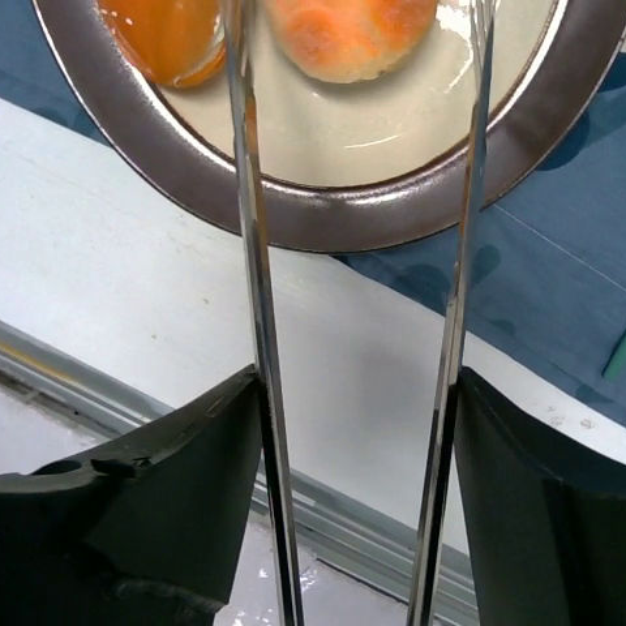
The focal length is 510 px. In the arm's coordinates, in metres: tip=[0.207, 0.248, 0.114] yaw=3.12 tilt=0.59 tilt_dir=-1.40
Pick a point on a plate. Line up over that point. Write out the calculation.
Plate: at (364, 159)
Spot straight below the gripper: (396, 292)
Offset right in the image ~ -0.013 m
Offset up in the image ~ 0.061 m
Image right, in the arm's axes = (cos(yaw), sin(yaw)) = (cos(3.12), sin(3.12)) = (-1.000, 0.022)
Image up, in the arm's axes = (-sin(yaw), cos(yaw)) = (-0.022, -1.000)
Move = offset right * image right + offset up * image up = -0.013 * (-1.000, 0.022) + 0.061 * (-0.022, -1.000) = (0.012, -0.061) m
Target = tip + move = (0.207, 0.248) + (0.012, -0.061) = (0.219, 0.187) m
Length of the move = sqrt(0.012**2 + (-0.061)**2) = 0.062 m
Lined up already (within 0.02 m)? 0.062 >= 0.02, so no
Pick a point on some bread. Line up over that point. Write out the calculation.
Bread: at (338, 39)
Spot straight below the gripper: (396, 292)
Offset right in the image ~ -0.016 m
Offset up in the image ~ 0.100 m
Image right, in the arm's axes = (cos(yaw), sin(yaw)) = (cos(3.12), sin(3.12)) = (-1.000, 0.022)
Image up, in the arm's axes = (-sin(yaw), cos(yaw)) = (-0.022, -1.000)
Move = offset right * image right + offset up * image up = -0.016 * (-1.000, 0.022) + 0.100 * (-0.022, -1.000) = (0.014, -0.100) m
Target = tip + move = (0.207, 0.248) + (0.014, -0.100) = (0.221, 0.148) m
Length of the move = sqrt(0.014**2 + (-0.100)**2) = 0.101 m
Lined up already (within 0.02 m)? 0.101 >= 0.02, so no
